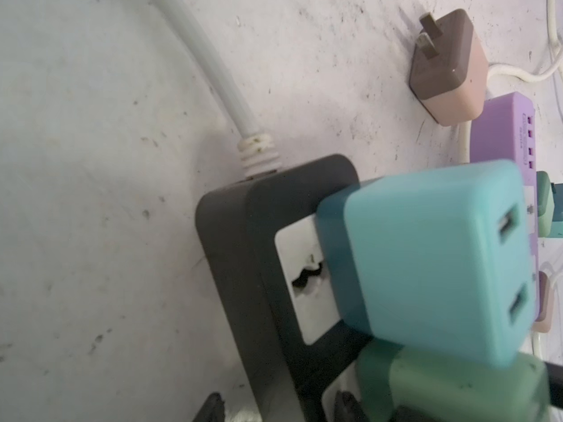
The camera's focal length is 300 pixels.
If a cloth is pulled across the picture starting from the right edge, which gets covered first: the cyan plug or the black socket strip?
the cyan plug
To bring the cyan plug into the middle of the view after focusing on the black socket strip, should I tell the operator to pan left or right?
right
